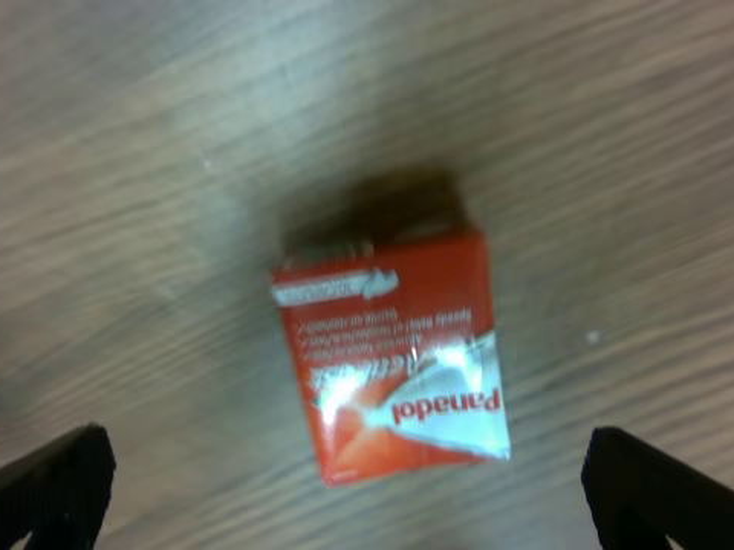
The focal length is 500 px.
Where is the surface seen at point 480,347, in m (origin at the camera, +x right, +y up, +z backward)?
(0.039, -0.025, -0.172)

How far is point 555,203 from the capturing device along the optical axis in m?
0.191

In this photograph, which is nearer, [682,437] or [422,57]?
[422,57]

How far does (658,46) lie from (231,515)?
0.861 feet

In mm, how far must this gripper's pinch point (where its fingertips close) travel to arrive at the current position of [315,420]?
84

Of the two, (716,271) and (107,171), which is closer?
(107,171)

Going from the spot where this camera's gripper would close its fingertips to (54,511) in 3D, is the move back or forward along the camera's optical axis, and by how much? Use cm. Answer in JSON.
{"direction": "back", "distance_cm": 1.9}

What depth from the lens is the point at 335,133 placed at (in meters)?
0.179

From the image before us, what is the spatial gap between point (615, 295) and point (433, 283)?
8.9cm

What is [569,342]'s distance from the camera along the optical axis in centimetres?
21.2

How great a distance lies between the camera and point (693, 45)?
17.5cm

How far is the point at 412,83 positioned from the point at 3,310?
18.6cm

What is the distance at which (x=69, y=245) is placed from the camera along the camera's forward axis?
188 millimetres

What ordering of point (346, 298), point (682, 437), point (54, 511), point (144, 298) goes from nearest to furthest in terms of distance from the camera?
point (54, 511) < point (346, 298) < point (144, 298) < point (682, 437)

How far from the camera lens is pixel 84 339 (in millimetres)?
201

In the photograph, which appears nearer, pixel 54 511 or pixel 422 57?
pixel 54 511

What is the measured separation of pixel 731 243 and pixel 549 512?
14.4cm

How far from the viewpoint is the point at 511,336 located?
0.210 meters

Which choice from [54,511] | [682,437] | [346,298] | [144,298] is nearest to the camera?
[54,511]

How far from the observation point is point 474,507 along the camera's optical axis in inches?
9.41

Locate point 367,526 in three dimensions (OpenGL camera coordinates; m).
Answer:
(0.000, -0.122, -0.240)

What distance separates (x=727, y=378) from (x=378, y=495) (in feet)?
0.530

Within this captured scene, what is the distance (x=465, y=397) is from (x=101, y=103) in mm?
167

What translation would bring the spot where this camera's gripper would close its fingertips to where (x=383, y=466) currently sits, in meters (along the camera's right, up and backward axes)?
(0.011, -0.037, -0.090)

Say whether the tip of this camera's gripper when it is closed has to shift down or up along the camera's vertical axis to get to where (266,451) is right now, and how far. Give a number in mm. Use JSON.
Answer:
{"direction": "down", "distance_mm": 46}

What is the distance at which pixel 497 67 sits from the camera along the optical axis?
174mm

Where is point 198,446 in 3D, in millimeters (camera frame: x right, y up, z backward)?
(-77, -78, -221)
